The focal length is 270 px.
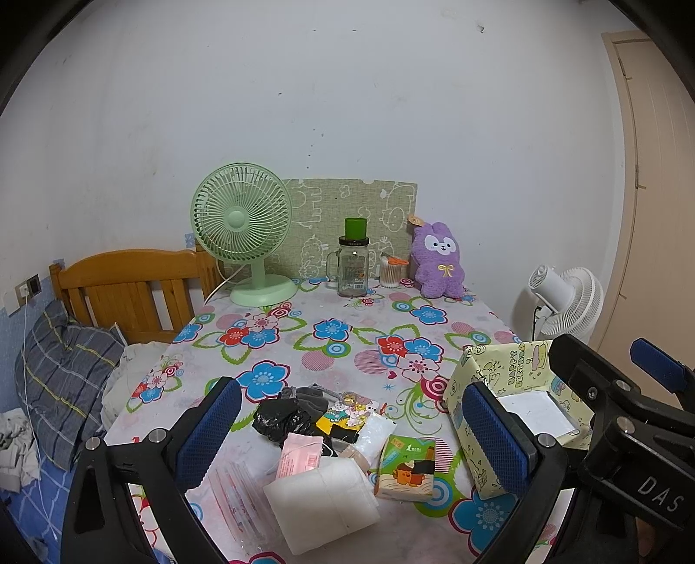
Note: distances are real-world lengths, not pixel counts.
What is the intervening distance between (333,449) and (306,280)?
1.808 feet

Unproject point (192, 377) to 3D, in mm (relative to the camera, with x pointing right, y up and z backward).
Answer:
(-248, -117, -357)

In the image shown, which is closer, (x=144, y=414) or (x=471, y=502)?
(x=471, y=502)

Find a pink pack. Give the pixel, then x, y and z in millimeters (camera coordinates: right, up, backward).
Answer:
(301, 455), at (-48, -150, -230)

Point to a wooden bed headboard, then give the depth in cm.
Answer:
(130, 291), 69.2 cm

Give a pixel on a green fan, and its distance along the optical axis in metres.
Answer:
(243,229), 0.476 metres

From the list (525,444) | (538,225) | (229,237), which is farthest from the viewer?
(538,225)

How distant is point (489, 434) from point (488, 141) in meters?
0.840

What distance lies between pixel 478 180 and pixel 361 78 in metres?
0.447

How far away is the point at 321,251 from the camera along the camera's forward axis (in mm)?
741

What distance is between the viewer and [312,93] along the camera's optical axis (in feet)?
1.783

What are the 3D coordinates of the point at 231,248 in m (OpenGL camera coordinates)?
(-0.241, 0.112, -0.498)

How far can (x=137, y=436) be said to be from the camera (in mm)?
236

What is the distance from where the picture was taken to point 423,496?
0.641 feet

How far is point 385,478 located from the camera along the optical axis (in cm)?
21.4

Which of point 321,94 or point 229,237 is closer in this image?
point 229,237

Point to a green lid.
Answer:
(355, 229)

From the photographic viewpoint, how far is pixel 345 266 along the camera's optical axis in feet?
2.029

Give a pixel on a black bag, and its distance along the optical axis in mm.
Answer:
[282,418], 250 mm

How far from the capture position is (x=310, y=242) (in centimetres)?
72.7

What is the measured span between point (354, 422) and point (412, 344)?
22.5cm

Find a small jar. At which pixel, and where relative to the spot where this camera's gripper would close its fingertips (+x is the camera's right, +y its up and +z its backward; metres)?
(390, 273), offset (0.105, 0.113, -0.565)

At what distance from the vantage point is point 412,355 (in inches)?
17.15
